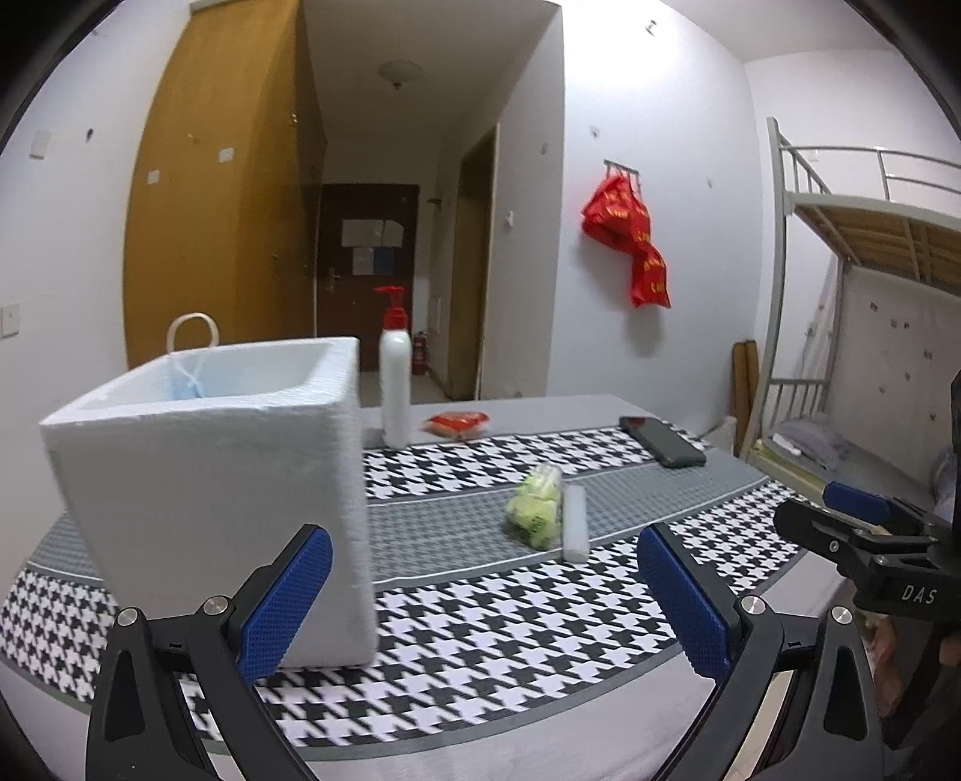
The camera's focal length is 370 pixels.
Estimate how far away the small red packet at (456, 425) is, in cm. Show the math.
True size: about 8.8 cm
Opposite edges: (424, 425), (486, 425)
Size in pixels = 486 - 424 = 62 px
Distance = focal length * true size / size in pixels = 370 * 8.8 / 62 = 52.5 cm
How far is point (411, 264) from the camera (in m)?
3.657
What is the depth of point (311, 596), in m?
0.090
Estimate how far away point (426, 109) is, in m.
2.319
